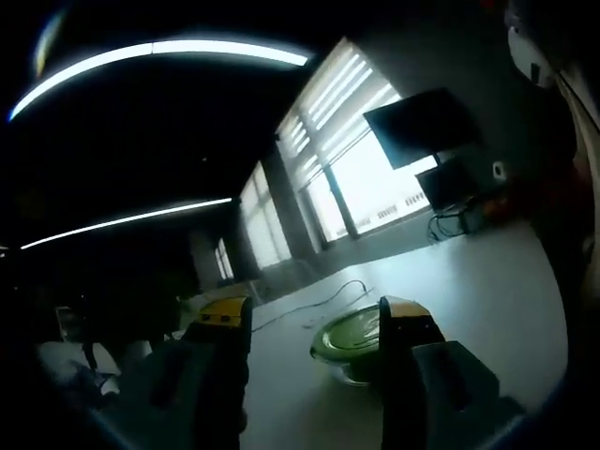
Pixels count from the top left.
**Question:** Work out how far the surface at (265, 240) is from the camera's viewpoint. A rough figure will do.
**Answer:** It's 3.45 meters away.

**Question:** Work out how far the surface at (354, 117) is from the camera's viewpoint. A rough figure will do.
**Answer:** It's 1.62 meters away.

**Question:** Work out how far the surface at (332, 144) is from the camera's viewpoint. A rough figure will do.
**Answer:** It's 1.91 meters away.

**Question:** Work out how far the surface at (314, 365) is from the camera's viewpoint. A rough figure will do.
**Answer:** It's 0.28 meters away.

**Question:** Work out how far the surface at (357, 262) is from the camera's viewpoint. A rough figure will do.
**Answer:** It's 1.93 meters away.

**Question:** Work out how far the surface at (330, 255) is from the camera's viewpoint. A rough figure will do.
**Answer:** It's 2.24 meters away.

